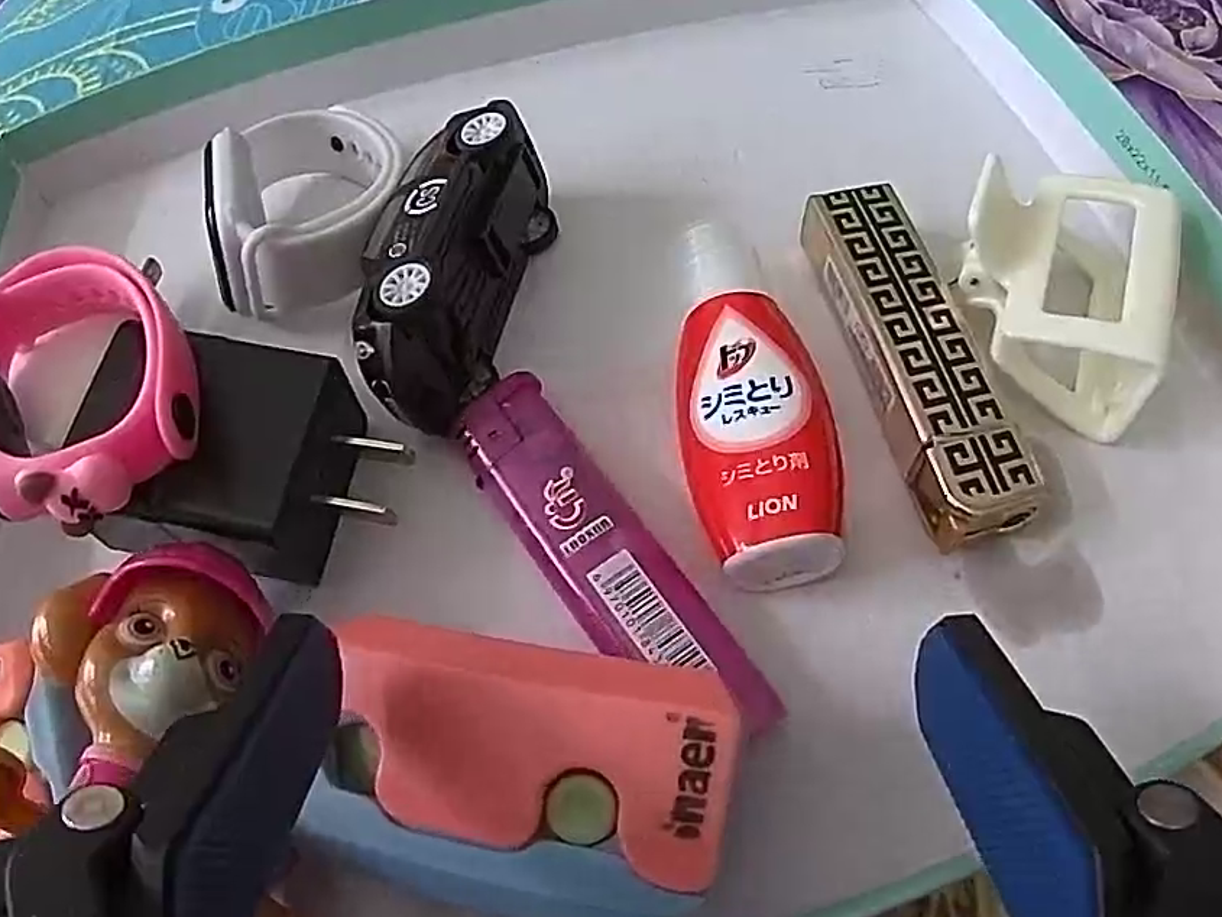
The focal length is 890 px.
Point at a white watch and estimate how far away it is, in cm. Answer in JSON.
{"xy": [276, 269], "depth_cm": 17.4}
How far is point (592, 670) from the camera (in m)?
0.124
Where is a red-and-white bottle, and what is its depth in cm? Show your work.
Location: (751, 399)
Edges: (677, 417), (822, 390)
Size in the image = √((822 - 677)² + (417 - 390)²) = 147 px
Actual size ≈ 2.6 cm
Distance from the camera = focal length × actual size / size in the image = 890 × 2.6 / 147 = 15.7 cm
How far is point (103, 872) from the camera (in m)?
0.061
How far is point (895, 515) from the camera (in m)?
0.162
